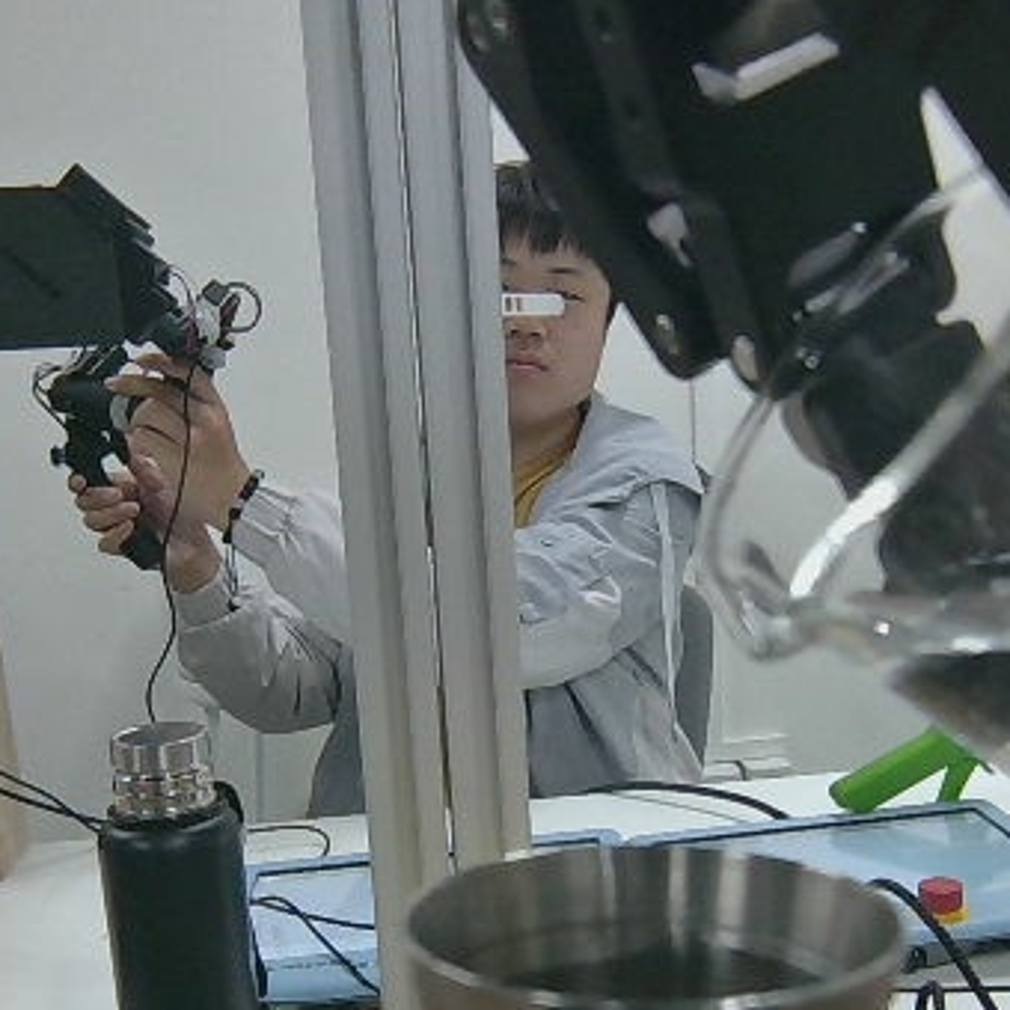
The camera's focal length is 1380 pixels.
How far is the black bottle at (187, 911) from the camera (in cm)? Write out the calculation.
Real size ~ 6.6 cm
Edge pixels: (109, 921), (245, 905)
Apparent size = sqrt((245 - 109)**2 + (921 - 905)**2) = 137 px
Depth = focal length * real size / apparent size = 1380 * 6.6 / 137 = 66.5 cm
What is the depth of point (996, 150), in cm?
13.6
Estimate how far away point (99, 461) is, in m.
1.099
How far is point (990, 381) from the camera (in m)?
0.160
